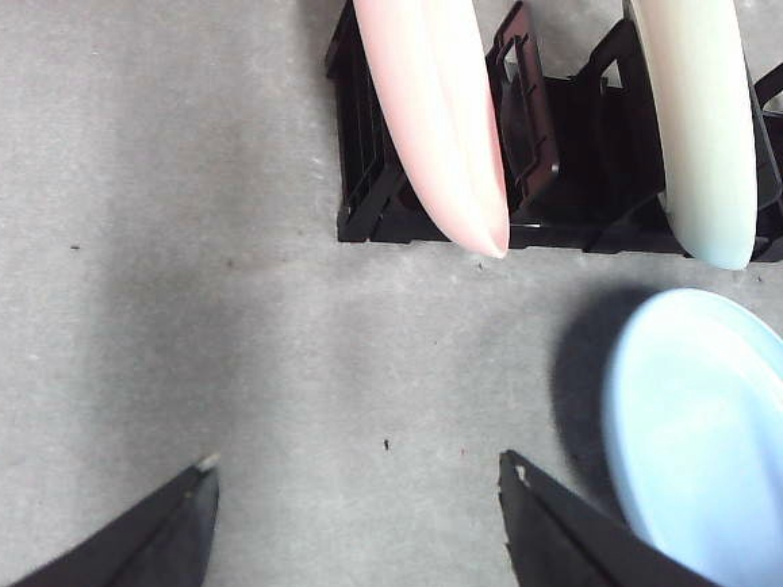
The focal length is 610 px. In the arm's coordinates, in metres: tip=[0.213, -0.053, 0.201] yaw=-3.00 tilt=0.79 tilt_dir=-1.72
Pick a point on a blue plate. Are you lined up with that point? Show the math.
Blue plate: pixel (695, 418)
Going straight down, the gripper lands at: (256, 532)
Gap right in the image: about 0.257 m
Gap up in the image: about 0.068 m
Image right, in the arm's axes = (cos(yaw), sin(yaw)) = (cos(-3.00), sin(-3.00)) = (-0.990, -0.141)
Image up, in the arm's axes = (-sin(yaw), cos(yaw)) = (0.141, -0.990)
Move = gap right * image right + gap up * image up = 0.257 * (-0.990, -0.141) + 0.068 * (0.141, -0.990) = (-0.245, -0.104) m
Target = tip + move = (0.213, -0.053) + (-0.245, -0.104) = (-0.032, -0.157) m
Length of the move = sqrt((-0.245)^2 + (-0.104)^2) = 0.266 m
Lined up (within 0.02 m)? 0.266 >= 0.02, so no
